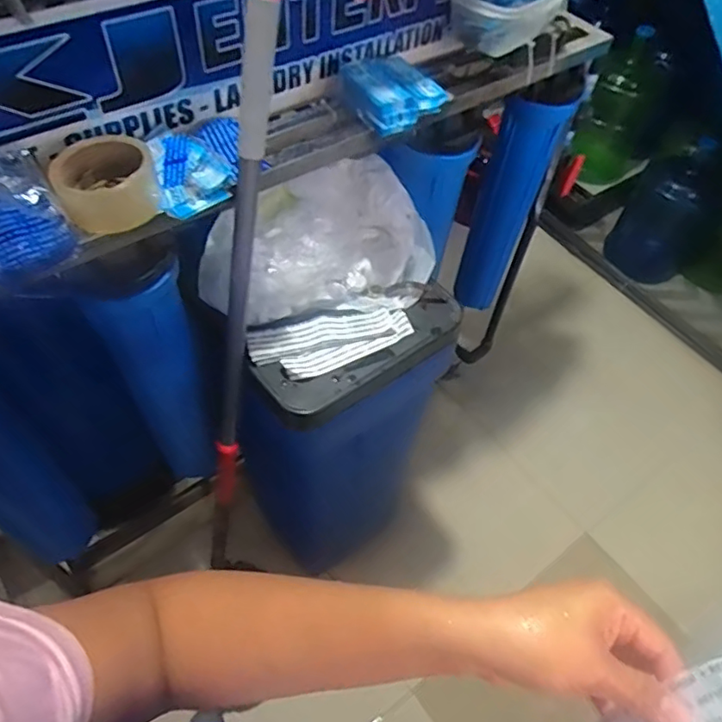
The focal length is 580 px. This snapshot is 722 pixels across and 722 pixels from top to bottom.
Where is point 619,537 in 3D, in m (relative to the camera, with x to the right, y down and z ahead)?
(0.765, 0.521, 1.709)

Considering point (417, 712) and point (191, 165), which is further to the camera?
point (417, 712)

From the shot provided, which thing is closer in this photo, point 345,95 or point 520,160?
point 345,95

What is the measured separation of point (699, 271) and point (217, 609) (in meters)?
2.046

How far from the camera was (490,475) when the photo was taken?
5.145ft

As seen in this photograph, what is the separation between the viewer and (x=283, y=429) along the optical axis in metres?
0.783

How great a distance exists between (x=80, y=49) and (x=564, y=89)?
2.277 feet

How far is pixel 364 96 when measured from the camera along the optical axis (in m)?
0.707

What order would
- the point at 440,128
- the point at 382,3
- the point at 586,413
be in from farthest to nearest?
the point at 586,413 → the point at 440,128 → the point at 382,3

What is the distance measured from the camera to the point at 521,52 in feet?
2.625

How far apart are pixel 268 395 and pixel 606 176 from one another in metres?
1.726

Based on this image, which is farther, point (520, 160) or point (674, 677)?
point (520, 160)

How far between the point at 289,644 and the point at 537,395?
1.550 meters

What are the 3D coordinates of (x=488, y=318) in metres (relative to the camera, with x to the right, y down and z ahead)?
(0.342, -0.115, 1.556)

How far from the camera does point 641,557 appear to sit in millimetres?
1675

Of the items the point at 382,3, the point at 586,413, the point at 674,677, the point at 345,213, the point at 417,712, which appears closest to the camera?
the point at 674,677

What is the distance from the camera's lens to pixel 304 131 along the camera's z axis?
2.350 feet

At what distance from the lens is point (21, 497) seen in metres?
0.889

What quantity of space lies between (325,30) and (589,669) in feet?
2.351

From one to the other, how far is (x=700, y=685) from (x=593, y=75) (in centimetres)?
96.9

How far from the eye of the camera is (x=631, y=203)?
1.871 m

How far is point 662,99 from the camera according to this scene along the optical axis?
1.896 meters

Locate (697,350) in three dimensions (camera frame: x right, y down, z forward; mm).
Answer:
(1029, -33, 1770)
